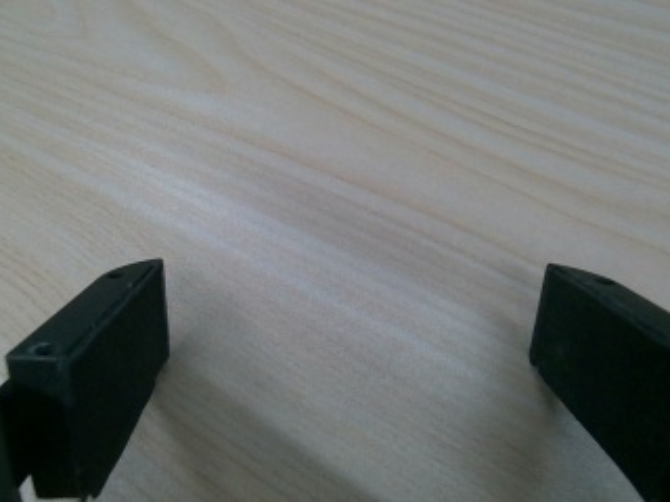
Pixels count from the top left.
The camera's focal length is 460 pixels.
Input: How far apart are the spot at column 206, row 57 and the spot at column 547, row 208 in real space, point to point, in cm? Format: JSON
Output: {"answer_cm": 11.4}
Input: In terms of distance to the camera, which is greater: the spot at column 597, row 392 or the spot at column 206, row 57? Format: JSON
Output: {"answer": "spot at column 206, row 57"}
Input: Estimate how far from the lens the spot at column 350, row 180 is. (in cm) Format: JSON
Output: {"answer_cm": 12.5}
Input: Which one is less deep in the scene, the spot at column 633, row 352 or the spot at column 547, row 208? Format: JSON
Output: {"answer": "spot at column 633, row 352"}
Input: Estimate how far the spot at column 597, row 392 lies from the spot at column 191, row 413 in the physical scene. (in cm) Format: JSON
Output: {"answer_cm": 7.6}
Input: Camera distance of the spot at column 237, row 408, in cm? Format: JSON
Output: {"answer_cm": 9.5}
